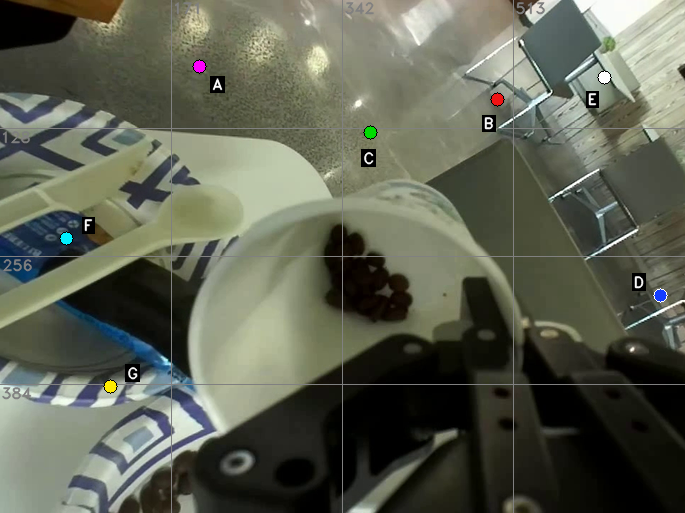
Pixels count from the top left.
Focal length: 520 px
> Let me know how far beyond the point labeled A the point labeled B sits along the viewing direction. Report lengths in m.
Close to 2.14 metres.
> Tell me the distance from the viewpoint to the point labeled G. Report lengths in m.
Roughly 0.21 metres from the viewpoint.
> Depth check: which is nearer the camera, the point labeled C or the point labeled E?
The nearer one is the point labeled C.
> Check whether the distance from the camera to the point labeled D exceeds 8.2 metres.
No
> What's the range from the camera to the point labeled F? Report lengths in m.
I'd estimate 0.24 metres.
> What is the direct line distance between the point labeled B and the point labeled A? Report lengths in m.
roughly 2.71 metres
